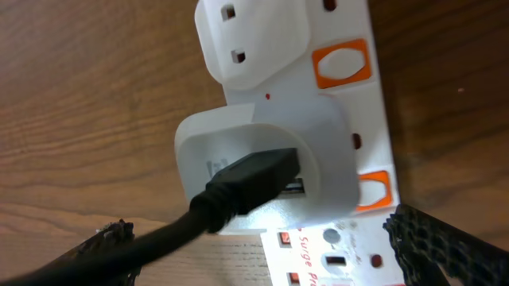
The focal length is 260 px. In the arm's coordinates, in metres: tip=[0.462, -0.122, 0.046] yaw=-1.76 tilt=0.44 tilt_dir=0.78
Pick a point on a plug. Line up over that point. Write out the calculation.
Plug: at (253, 32)
Spot straight below the gripper: (252, 235)
Gap right in the image ≈ -0.010 m
Gap up in the image ≈ 0.077 m
Image right, in the arm's axes = (cos(yaw), sin(yaw)) = (cos(-1.76), sin(-1.76)) = (-0.188, -0.982)
Image up, in the arm's axes = (-sin(yaw), cos(yaw)) = (0.982, -0.188)
Move = gap right * image right + gap up * image up = -0.010 * (-0.188, -0.982) + 0.077 * (0.982, -0.188) = (0.077, -0.005) m
Target = tip + move = (0.462, -0.122) + (0.077, -0.005) = (0.539, -0.127) m
Distance to move = sqrt(0.077^2 + (-0.005)^2) = 0.077 m
Lined up before the move (within 0.02 m)? 0.077 >= 0.02, so no
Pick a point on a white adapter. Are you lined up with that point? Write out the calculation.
White adapter: at (231, 131)
Spot straight below the gripper: (252, 235)
Gap right in the image ≈ -0.006 m
Gap up in the image ≈ 0.038 m
Image right, in the arm's axes = (cos(yaw), sin(yaw)) = (cos(-1.76), sin(-1.76)) = (-0.188, -0.982)
Image up, in the arm's axes = (-sin(yaw), cos(yaw)) = (0.982, -0.188)
Move = gap right * image right + gap up * image up = -0.006 * (-0.188, -0.982) + 0.038 * (0.982, -0.188) = (0.038, -0.001) m
Target = tip + move = (0.462, -0.122) + (0.038, -0.001) = (0.500, -0.123) m
Distance to move = sqrt(0.038^2 + (-0.001)^2) = 0.038 m
Lined up (within 0.02 m)? 0.038 >= 0.02, so no
